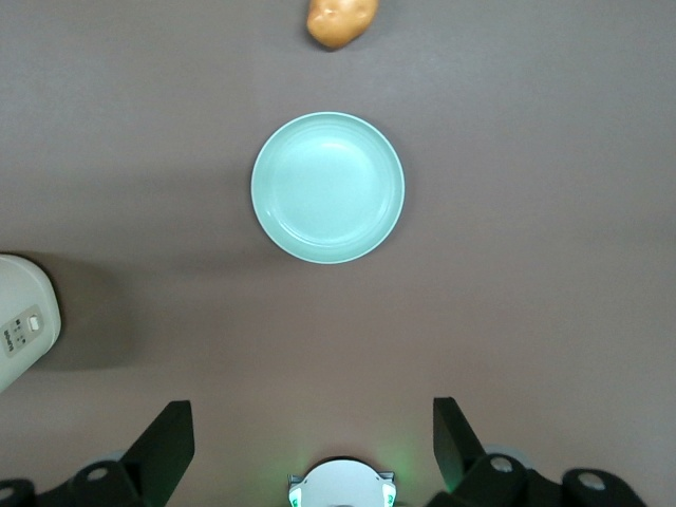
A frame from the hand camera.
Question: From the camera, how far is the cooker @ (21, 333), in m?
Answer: The depth is 0.503 metres.

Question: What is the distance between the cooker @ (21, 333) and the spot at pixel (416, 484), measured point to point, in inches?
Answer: Approximately 25.8 inches.

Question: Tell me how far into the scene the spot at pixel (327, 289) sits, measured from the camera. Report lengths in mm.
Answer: Depth: 598 millimetres.

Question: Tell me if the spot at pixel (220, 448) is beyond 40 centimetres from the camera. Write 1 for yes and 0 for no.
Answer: 1

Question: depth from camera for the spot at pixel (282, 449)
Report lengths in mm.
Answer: It's 689 millimetres away.

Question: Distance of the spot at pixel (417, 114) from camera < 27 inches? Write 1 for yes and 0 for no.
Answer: 1

